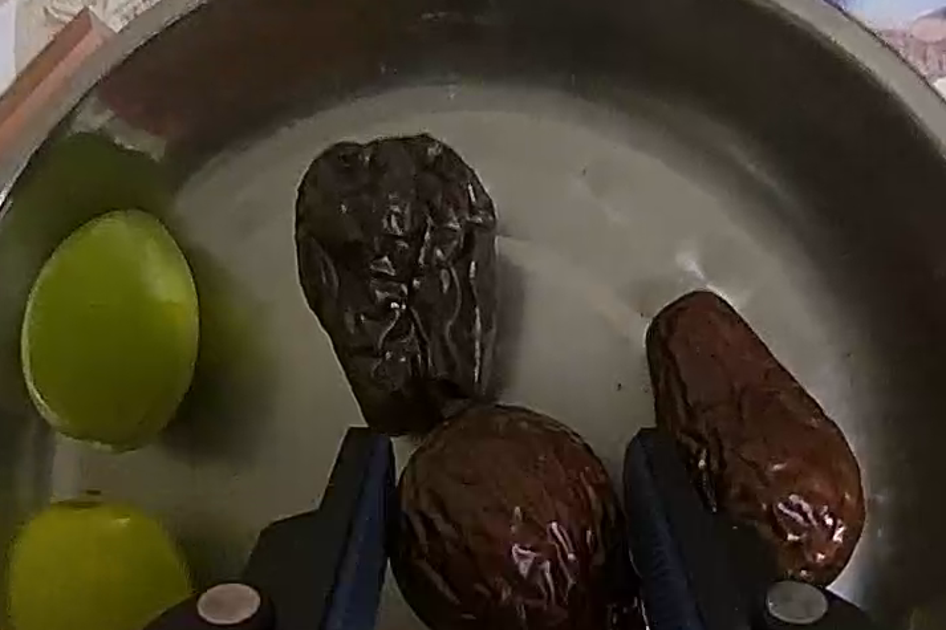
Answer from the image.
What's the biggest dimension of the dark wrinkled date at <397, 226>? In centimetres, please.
Roughly 5.2 centimetres
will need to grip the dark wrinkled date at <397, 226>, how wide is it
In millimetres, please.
Roughly 35 millimetres
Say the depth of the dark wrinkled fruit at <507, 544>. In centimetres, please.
Roughly 10.2 centimetres
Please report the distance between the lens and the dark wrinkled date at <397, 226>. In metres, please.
Roughly 0.137 metres
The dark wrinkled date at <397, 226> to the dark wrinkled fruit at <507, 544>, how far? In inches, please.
Roughly 2.3 inches
